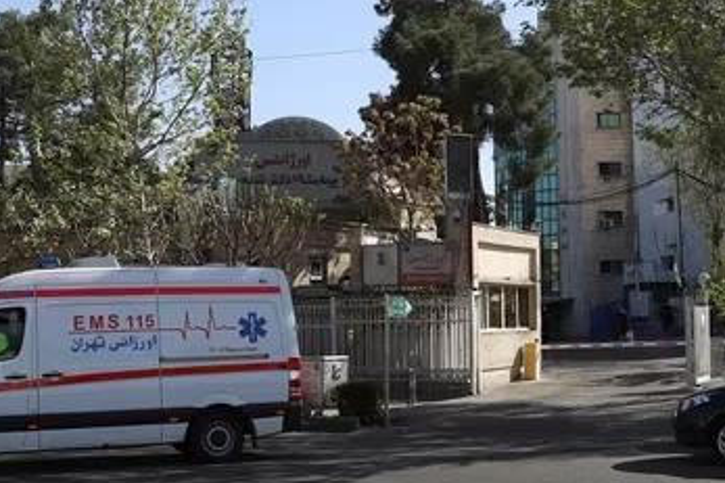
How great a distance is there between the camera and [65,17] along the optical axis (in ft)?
84.3

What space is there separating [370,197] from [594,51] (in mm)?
18653

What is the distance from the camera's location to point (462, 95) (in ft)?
157

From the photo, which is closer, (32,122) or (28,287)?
(28,287)

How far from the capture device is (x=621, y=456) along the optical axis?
16072 mm

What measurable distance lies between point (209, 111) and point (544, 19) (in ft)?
22.4

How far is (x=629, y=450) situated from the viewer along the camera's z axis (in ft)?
55.2

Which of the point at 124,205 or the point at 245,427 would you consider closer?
the point at 245,427

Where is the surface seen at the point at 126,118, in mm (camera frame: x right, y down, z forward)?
(-4500, -2348, 25221)

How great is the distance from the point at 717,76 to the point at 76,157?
40.3 feet

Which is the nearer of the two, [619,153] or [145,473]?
[145,473]

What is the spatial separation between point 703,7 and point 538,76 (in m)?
28.0

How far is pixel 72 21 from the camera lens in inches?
1011

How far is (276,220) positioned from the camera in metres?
28.3

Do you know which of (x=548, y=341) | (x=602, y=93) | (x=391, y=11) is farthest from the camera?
(x=548, y=341)

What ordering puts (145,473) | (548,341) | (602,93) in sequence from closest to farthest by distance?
(145,473) < (602,93) < (548,341)

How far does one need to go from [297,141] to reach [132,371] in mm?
19090

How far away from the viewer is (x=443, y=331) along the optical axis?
27.5 meters

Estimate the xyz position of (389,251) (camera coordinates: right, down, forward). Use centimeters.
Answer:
(60, 23, 2873)

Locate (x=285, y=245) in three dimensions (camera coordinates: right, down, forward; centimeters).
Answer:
(-173, 10, 2943)

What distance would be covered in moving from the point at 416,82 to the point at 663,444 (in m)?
31.9

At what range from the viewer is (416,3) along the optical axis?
50391 mm

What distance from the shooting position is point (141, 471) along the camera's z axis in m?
15.4
